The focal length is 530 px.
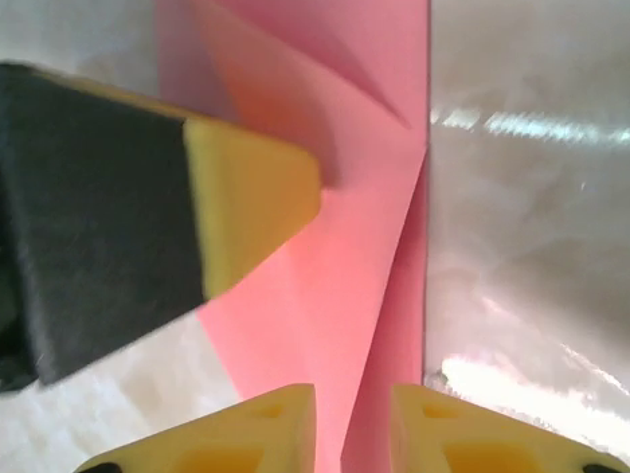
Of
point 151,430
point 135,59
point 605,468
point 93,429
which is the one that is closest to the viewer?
point 605,468

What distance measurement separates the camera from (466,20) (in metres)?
0.106

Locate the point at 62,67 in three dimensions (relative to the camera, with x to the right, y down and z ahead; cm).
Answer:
(-9.5, -6.4, 20.2)

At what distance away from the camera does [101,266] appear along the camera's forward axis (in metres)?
0.090

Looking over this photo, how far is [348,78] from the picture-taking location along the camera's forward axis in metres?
0.126

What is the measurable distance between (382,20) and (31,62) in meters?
0.163

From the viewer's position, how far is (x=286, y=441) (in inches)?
2.79

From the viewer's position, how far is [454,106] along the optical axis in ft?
0.366

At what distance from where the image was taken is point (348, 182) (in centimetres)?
13.2

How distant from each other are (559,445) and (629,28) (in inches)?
2.84

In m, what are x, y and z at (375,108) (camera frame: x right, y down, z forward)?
(0.014, -0.031, 0.123)

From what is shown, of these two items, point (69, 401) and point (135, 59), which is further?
point (69, 401)

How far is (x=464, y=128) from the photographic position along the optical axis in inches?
4.38

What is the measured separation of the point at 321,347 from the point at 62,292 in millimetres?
77

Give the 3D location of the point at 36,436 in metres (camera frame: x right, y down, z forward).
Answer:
(-0.139, 0.100, 0.279)

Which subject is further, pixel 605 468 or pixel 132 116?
pixel 132 116

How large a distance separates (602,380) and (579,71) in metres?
0.062

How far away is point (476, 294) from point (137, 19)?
0.445 feet

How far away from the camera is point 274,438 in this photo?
0.072 meters

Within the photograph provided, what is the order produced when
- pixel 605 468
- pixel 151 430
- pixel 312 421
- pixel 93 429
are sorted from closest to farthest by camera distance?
1. pixel 605 468
2. pixel 312 421
3. pixel 151 430
4. pixel 93 429

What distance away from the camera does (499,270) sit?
0.113 metres

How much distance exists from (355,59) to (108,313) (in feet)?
0.255

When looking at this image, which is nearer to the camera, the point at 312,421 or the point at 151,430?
the point at 312,421
